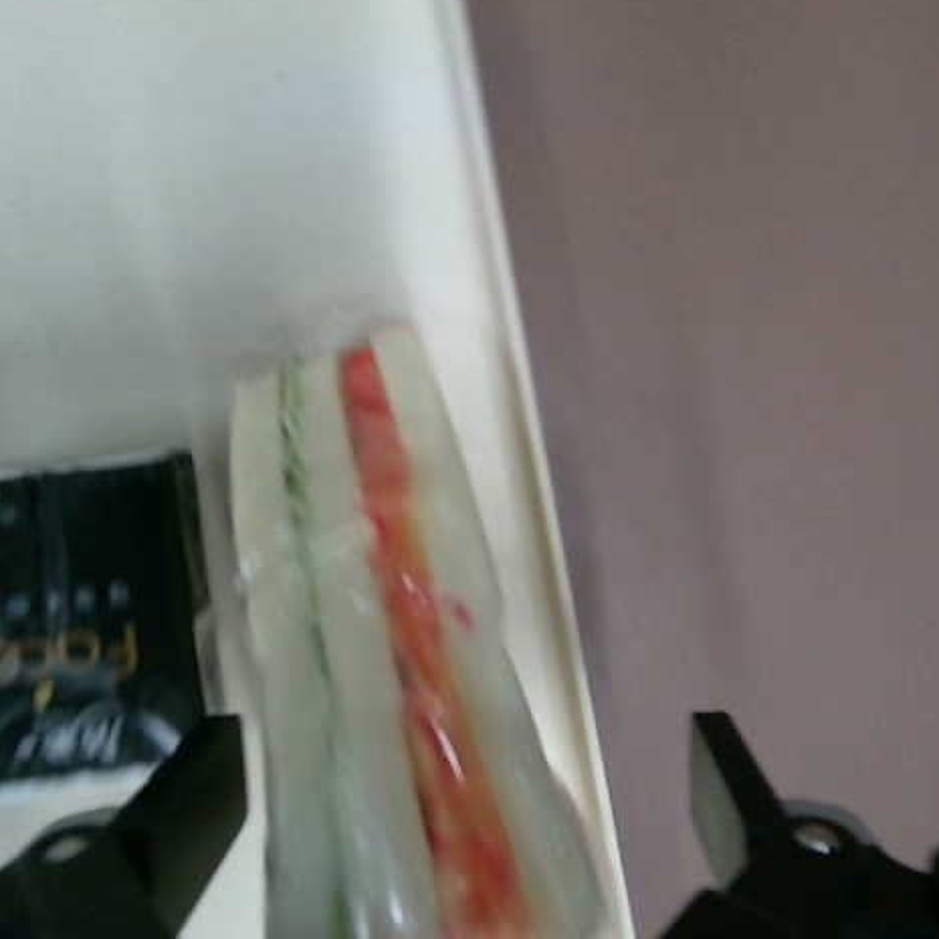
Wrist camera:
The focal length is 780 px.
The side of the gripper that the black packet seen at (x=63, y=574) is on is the left.
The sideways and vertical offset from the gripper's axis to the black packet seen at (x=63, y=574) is 0.090 m left and 0.026 m up.
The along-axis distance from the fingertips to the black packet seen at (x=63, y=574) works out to 0.015 m.
